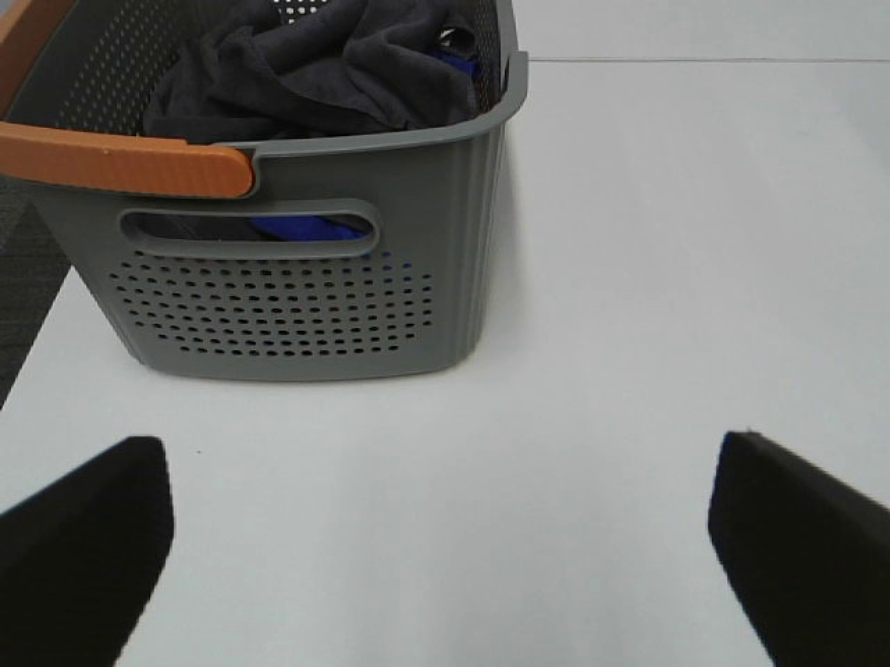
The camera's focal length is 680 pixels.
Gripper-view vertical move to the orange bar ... up
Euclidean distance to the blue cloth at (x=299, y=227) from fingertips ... 13.6 in
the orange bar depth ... 11.3 in
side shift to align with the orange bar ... 5.0 in left
